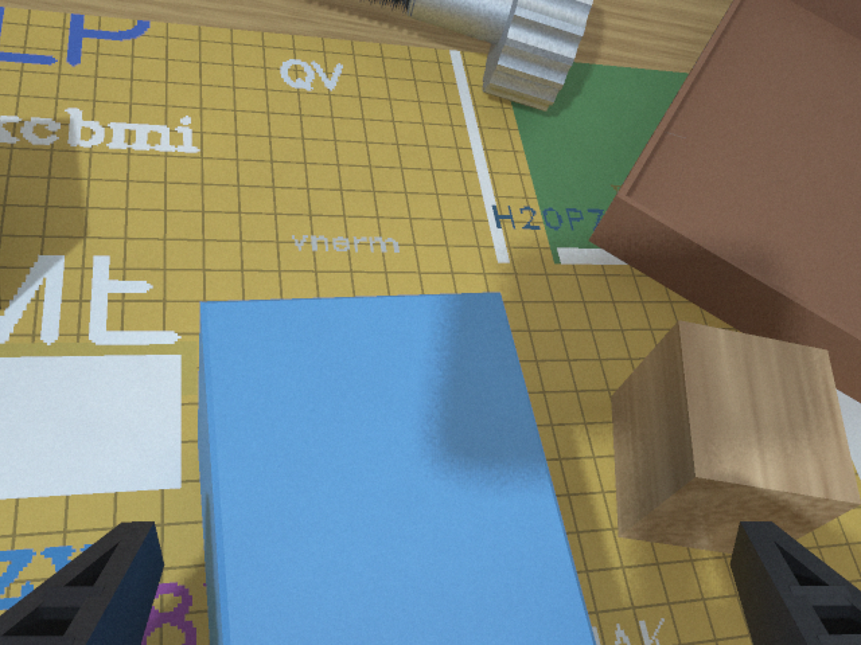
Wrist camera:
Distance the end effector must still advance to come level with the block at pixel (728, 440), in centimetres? 4.9 cm from the fingertips.
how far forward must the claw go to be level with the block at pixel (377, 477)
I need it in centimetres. About 1.1 cm along the axis.
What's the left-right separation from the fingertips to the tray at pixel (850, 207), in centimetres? That's 13.1 cm right.
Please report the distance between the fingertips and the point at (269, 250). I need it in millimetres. Close to 116 mm.
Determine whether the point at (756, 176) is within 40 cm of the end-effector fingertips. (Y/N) Y
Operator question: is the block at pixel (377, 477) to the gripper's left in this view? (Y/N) Y
